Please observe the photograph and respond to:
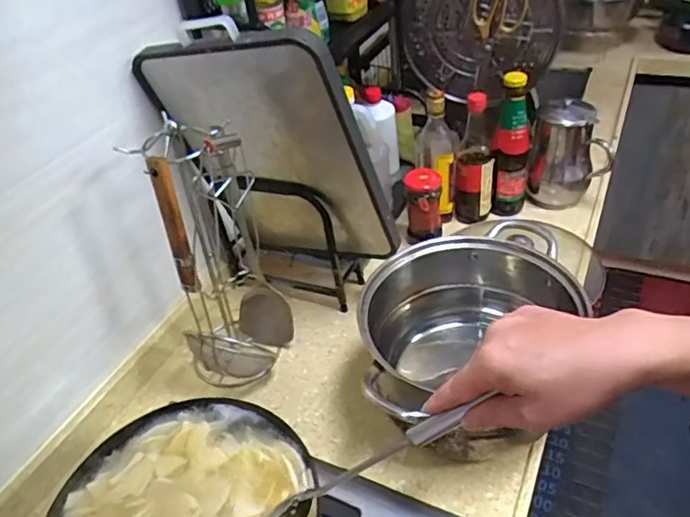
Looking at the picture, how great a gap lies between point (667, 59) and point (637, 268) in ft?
3.017

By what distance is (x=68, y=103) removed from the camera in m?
0.696

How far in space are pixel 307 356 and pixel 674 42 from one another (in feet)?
4.593

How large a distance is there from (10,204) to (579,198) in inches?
38.58

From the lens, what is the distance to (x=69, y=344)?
793 millimetres

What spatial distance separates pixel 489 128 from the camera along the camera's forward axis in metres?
1.019

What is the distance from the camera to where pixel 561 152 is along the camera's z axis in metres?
1.111

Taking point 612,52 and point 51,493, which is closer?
point 51,493

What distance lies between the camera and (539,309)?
43.8 cm

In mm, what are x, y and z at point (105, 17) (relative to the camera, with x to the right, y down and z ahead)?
(-296, -299, 709)

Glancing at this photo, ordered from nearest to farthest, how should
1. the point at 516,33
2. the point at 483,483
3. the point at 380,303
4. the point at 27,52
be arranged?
the point at 27,52 < the point at 483,483 < the point at 380,303 < the point at 516,33

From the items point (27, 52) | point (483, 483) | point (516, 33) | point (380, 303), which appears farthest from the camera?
point (516, 33)

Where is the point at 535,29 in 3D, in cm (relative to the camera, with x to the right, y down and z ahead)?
(35.9, -43.3, 108.2)

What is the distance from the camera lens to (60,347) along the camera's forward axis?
781 millimetres

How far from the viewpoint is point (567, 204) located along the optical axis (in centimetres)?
115.1

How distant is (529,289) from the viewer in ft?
2.742

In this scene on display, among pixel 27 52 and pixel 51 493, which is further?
pixel 51 493

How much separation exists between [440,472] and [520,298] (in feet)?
0.897

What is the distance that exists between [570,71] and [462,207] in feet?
2.930

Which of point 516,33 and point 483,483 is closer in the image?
point 483,483

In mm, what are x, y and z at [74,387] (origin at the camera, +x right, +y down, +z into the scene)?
(-385, 184, 816)

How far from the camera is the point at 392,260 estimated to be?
2.654 feet

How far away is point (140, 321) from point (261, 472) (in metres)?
0.389
